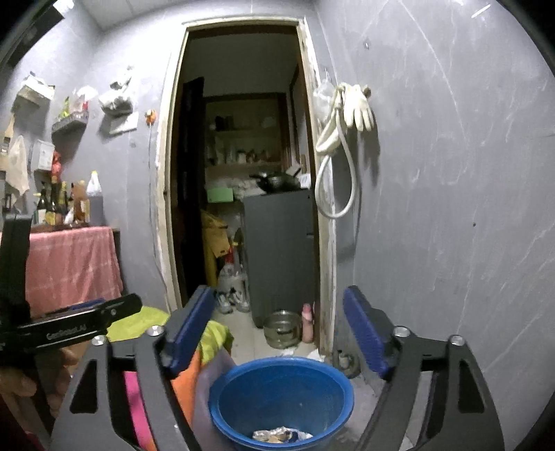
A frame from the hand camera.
Q1. please estimate depth for the grey cabinet at pixel x=281, y=250
Report lengths in centimetres.
A1. 124.7 cm

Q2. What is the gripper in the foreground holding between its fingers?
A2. The gripper isn't holding anything.

Q3. Which of these is closer to the viewer: the metal pot at pixel x=282, y=328 or the open doorway at pixel x=243, y=173?
A3. The metal pot

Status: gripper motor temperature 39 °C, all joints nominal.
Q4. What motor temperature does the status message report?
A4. 39 °C

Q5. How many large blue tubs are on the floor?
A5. There is one large blue tub on the floor.

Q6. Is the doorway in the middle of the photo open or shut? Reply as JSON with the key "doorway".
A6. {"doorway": "open"}

Q7. How far into the scene is the spot at x=425, y=247, counting from the camera? Report lengths in centimetres.
A7. 45.5 cm

Q8. How far is the metal pot at pixel x=282, y=328 away from the grey cabinet at pixel x=281, y=250? Report lengths in centimetres.
A8. 45.0 cm

